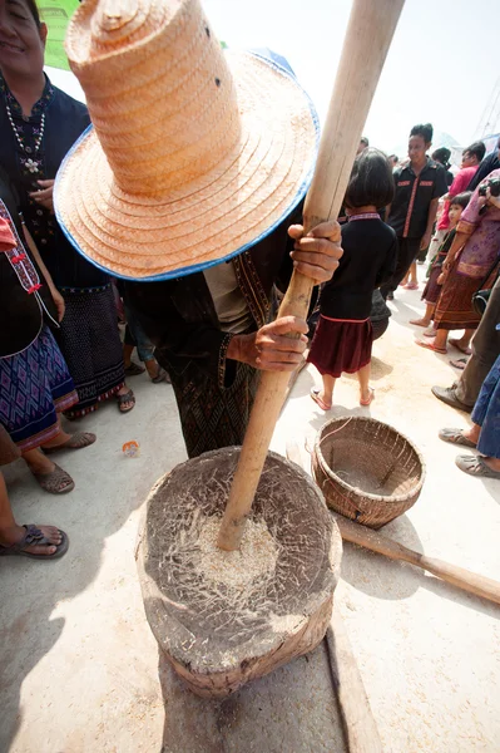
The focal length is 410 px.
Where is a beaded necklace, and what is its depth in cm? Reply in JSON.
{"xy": [20, 142], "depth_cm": 91.4}
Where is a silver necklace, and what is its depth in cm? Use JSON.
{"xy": [18, 137], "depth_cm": 91.0}
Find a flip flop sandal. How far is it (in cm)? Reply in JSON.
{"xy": [73, 442], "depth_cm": 117.7}
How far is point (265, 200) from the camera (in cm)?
45.2
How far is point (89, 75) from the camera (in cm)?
39.3
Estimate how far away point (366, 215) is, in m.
1.048
